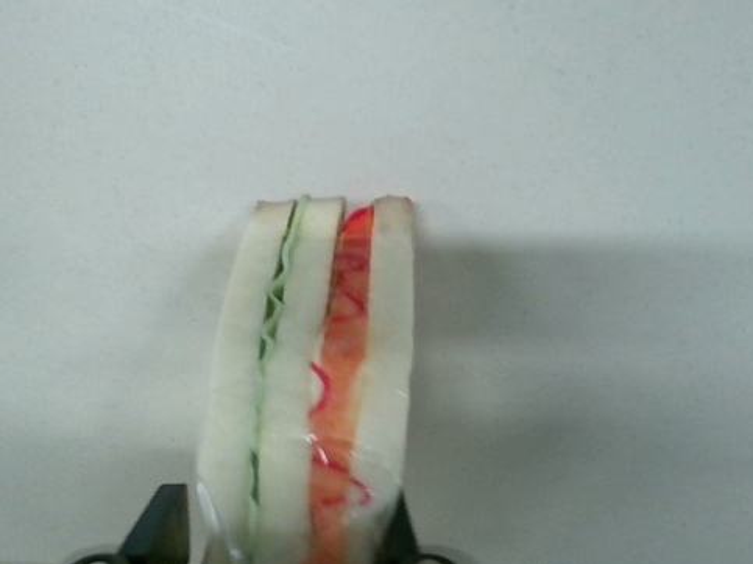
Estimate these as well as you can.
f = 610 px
[request] The tray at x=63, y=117: how far in front of the fingers, along the direction the hand points, in millimetres? No need to be exact. Format: JSON
[reply] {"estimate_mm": 33}
[request] Figure out whether the tray lies left or right of the hand. Format: JSON
[reply] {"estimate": "left"}
[request] The tray: how far above or below the gripper axis, as the wrist camera sees it, in millimetres? No need to be exact. Format: JSON Use signs: + is up.
[reply] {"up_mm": 108}
